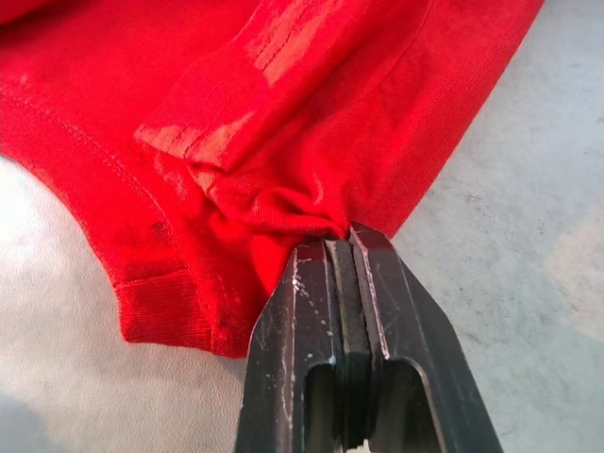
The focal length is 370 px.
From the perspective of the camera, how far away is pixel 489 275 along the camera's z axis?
109mm

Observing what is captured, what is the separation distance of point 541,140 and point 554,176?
0.015m

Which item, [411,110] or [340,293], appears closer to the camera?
[340,293]

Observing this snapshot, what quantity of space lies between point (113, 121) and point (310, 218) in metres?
0.065

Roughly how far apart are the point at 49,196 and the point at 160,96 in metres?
0.046

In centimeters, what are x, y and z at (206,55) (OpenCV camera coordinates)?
(-2.9, -5.1, 11.1)

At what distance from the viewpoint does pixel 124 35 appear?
0.381 ft

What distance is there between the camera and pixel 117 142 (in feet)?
0.333

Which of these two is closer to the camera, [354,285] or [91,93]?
[354,285]

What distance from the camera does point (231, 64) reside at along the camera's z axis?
103 mm

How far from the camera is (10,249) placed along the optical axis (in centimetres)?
10.5

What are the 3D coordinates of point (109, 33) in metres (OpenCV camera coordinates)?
(-0.061, -0.061, 0.116)

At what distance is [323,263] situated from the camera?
72 mm

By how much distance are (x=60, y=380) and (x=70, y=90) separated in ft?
0.265

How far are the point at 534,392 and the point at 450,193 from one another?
61 mm

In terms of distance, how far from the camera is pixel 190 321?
0.284 feet

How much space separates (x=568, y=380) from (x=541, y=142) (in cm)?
7.6

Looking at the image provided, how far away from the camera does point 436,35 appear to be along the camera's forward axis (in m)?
0.117

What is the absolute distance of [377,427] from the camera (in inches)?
2.40

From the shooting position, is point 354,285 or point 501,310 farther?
point 501,310

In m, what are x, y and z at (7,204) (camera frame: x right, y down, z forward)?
(-0.090, -0.006, 0.112)
